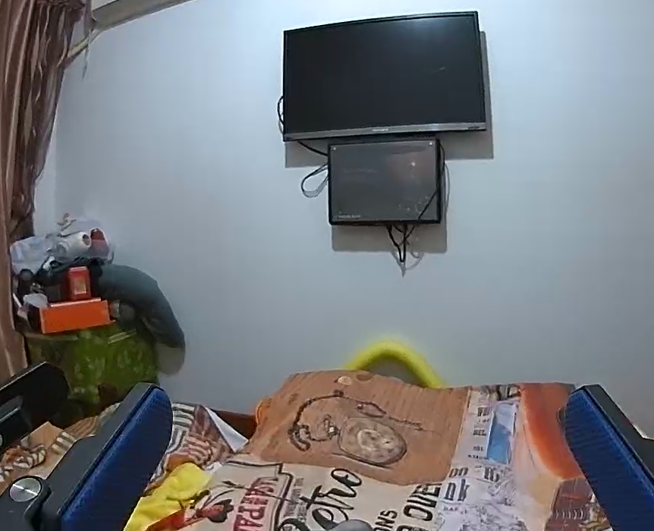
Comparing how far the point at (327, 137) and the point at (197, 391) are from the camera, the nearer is the point at (327, 137).
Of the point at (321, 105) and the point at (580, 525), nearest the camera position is the point at (580, 525).
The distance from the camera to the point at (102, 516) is 8 centimetres.
